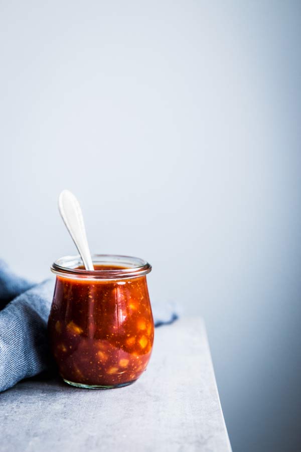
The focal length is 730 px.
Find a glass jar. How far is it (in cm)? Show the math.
Position in the image: (101, 321)
Edge pixels: (100, 387), (101, 254)
Span in the image = √((101 − 100)² + (387 − 254)²) = 133 px
Real span ≈ 8.8 cm
Distance from the camera = focal length × real span / span in the image = 730 × 8.8 / 133 = 48.3 cm
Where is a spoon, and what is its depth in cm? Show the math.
Position in the image: (74, 225)
Edge pixels: (63, 190), (90, 269)
Span in the image = √((90 − 63)² + (269 − 190)²) = 83 px
Real span ≈ 5.6 cm
Distance from the camera = focal length × real span / span in the image = 730 × 5.6 / 83 = 49.3 cm
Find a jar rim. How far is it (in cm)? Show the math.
Position in the image: (102, 274)
Edge pixels: (50, 267), (150, 267)
Span in the image = 150 − 50 = 100 px
Real span ≈ 6.9 cm
Distance from the camera = focal length × real span / span in the image = 730 × 6.9 / 100 = 50.4 cm
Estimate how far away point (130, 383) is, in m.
0.501
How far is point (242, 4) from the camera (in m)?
0.660
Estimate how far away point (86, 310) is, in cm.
47.7
